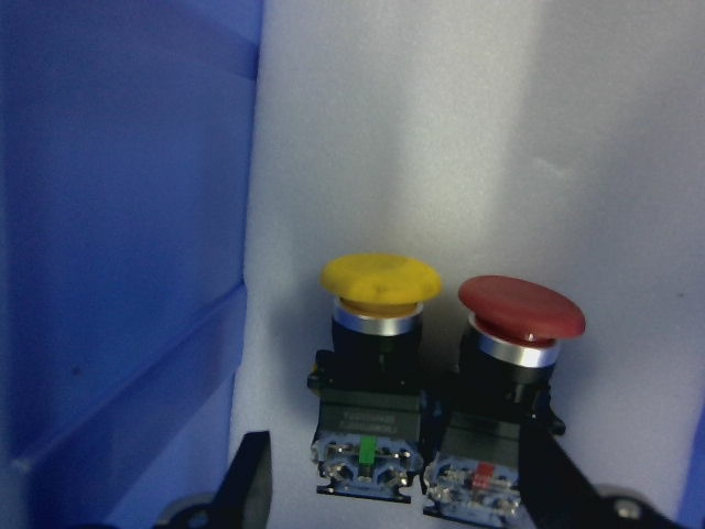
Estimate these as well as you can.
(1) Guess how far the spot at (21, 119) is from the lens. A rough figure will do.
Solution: The spot at (21, 119) sits about 7 centimeters away.
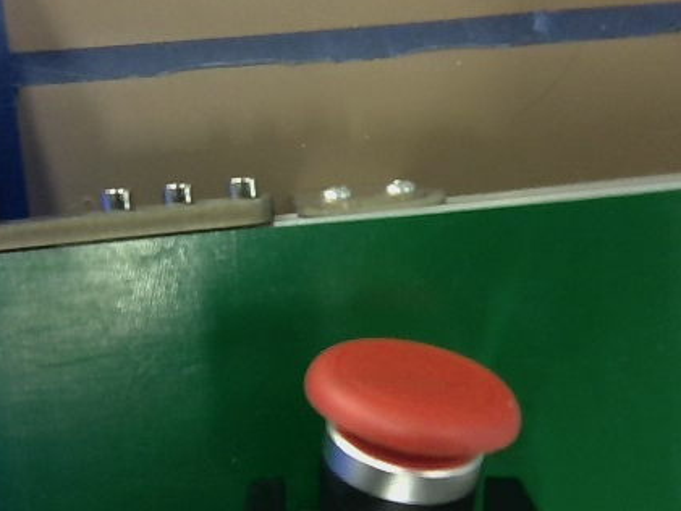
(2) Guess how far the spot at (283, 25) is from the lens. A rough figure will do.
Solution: The spot at (283, 25) sits about 24 centimeters away.
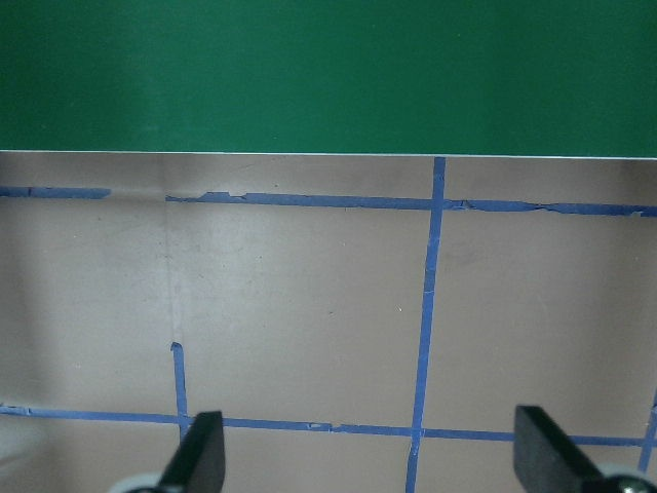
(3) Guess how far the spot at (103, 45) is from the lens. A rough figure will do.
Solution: The spot at (103, 45) sits about 34 centimeters away.
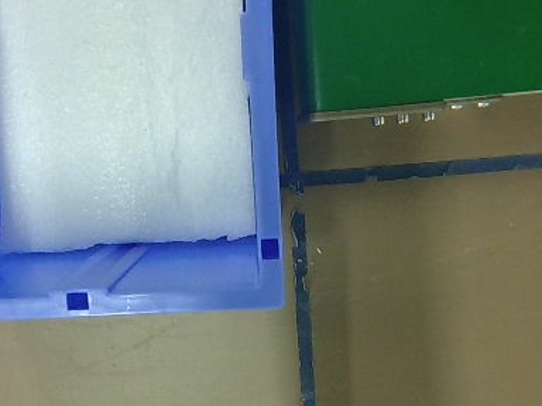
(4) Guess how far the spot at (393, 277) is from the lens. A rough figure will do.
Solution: The spot at (393, 277) sits about 46 centimeters away.
